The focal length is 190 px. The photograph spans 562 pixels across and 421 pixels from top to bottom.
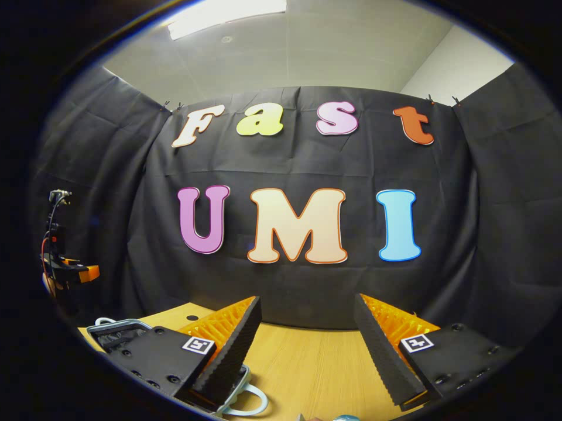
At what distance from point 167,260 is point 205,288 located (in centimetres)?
24.6

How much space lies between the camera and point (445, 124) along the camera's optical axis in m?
0.611

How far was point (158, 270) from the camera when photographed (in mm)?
761

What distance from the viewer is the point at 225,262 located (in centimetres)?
69.8

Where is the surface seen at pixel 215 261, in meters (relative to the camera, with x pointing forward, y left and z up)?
(0.705, 0.273, -0.230)

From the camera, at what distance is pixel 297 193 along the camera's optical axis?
70.5cm

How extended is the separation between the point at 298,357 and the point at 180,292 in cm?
62.7

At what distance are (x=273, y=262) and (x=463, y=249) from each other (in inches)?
33.07

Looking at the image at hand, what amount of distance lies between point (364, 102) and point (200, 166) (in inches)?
34.90

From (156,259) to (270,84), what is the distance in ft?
7.883

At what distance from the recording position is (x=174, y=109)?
41.37 inches

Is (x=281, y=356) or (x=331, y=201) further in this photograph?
(x=331, y=201)

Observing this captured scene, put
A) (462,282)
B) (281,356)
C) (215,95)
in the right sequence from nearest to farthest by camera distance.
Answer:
(281,356) < (462,282) < (215,95)

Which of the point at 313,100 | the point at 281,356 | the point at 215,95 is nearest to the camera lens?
the point at 281,356

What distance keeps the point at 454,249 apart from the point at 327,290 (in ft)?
1.945

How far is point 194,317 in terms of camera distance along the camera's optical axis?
0.625 metres

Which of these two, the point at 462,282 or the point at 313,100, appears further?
the point at 313,100

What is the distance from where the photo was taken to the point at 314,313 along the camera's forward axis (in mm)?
614

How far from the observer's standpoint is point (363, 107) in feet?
2.431

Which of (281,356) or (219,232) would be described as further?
(219,232)

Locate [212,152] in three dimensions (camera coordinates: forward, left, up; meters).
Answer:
(0.811, 0.333, 0.309)

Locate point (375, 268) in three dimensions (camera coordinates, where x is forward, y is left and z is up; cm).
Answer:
(59.1, -33.9, -24.0)

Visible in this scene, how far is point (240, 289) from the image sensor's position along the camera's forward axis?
682 millimetres
